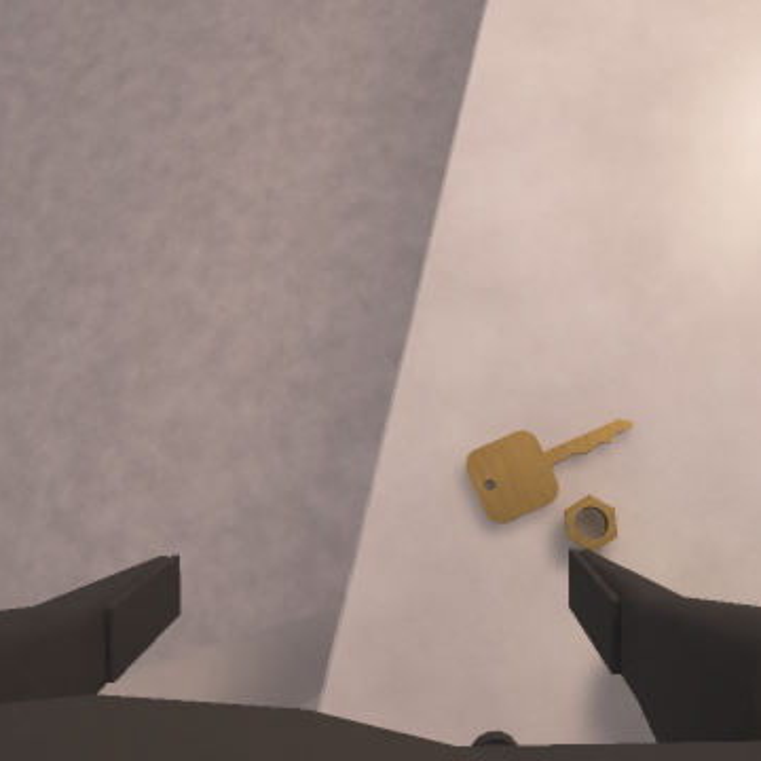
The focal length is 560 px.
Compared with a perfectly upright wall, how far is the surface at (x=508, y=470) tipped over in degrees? 90°
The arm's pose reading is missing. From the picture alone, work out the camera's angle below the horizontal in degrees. 68°
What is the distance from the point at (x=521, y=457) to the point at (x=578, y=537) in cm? 3.3 centimetres
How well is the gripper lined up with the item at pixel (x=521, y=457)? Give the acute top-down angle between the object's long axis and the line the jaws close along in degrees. 21°
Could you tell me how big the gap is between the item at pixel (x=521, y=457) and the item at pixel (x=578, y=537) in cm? 0.5 centimetres
